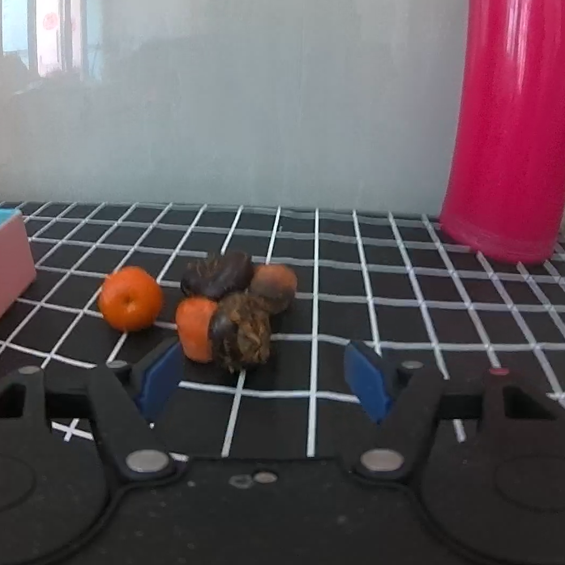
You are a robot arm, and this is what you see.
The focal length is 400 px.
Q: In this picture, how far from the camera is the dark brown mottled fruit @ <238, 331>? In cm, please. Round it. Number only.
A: 19
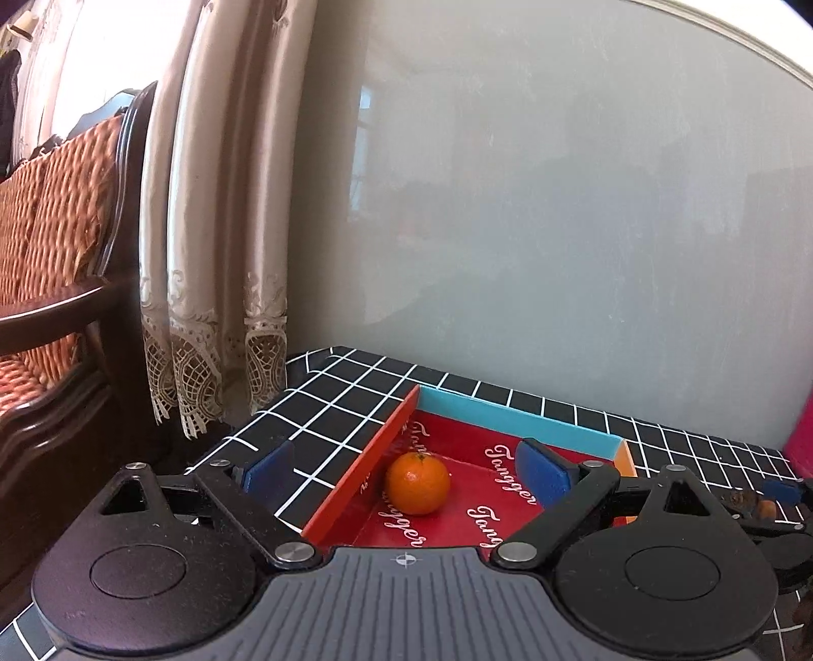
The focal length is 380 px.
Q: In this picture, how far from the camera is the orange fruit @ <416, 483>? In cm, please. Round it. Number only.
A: 22
